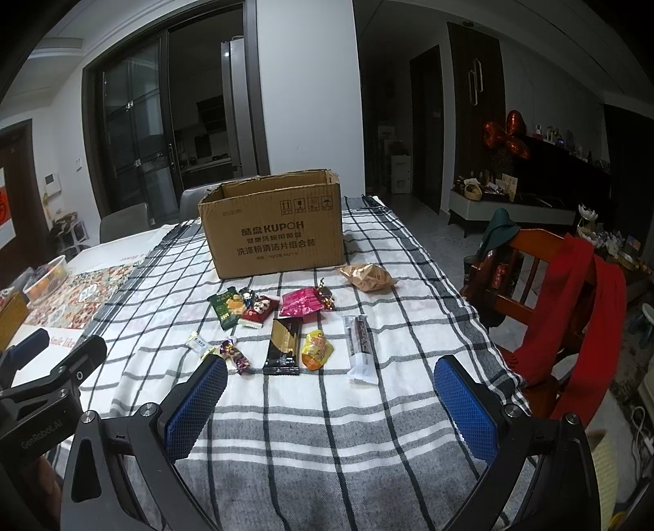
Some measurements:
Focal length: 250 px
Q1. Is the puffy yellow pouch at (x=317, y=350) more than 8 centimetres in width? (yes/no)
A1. No.

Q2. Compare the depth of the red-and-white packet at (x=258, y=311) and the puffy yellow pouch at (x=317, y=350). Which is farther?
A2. The red-and-white packet.

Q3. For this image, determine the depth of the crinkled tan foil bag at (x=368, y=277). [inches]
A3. About 13.8 inches.

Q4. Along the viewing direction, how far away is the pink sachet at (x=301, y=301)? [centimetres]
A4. About 33.4 centimetres.

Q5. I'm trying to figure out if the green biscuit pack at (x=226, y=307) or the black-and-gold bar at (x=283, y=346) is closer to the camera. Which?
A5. The black-and-gold bar.

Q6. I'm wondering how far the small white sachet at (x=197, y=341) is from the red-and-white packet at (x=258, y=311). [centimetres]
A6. About 9.5 centimetres.

